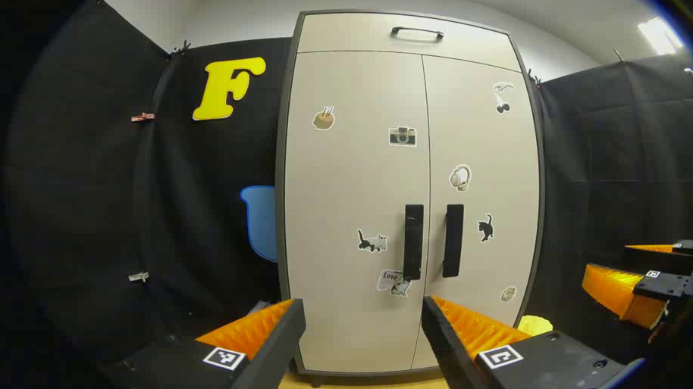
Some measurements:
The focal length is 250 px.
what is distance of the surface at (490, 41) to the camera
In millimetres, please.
It's roughly 406mm from the lens.
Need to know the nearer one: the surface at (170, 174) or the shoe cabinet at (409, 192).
The shoe cabinet at (409, 192) sits closer.
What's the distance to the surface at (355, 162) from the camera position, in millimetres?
415mm.
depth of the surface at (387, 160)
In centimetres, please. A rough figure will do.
It's roughly 41cm from the lens.
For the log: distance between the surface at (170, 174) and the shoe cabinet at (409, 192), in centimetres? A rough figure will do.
Best guess: 89cm.
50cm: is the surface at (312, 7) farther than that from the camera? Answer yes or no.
yes
